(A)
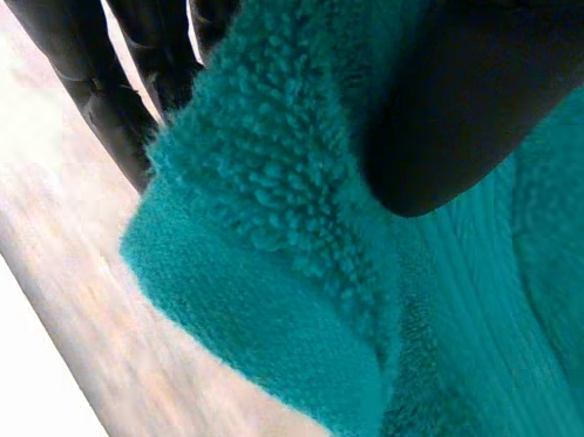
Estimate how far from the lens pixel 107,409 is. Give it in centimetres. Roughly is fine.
55 centimetres

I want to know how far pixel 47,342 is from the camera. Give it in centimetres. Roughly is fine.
56 centimetres

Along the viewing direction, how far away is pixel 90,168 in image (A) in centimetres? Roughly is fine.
60 centimetres

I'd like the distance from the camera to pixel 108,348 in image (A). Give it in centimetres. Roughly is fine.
57 centimetres

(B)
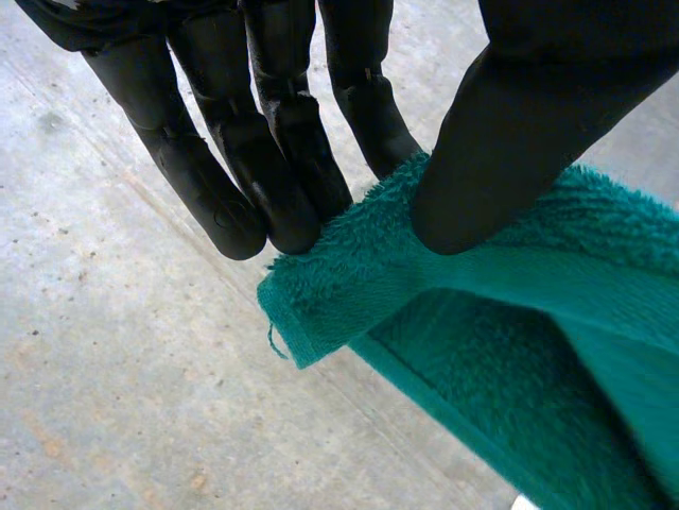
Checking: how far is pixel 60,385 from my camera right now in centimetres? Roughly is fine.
62 centimetres

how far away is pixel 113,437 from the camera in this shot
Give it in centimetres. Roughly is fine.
60 centimetres

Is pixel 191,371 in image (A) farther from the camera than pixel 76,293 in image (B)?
nope

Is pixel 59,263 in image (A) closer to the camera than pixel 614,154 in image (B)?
yep

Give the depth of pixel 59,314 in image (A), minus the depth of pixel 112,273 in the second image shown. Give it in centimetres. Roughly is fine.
-11 centimetres

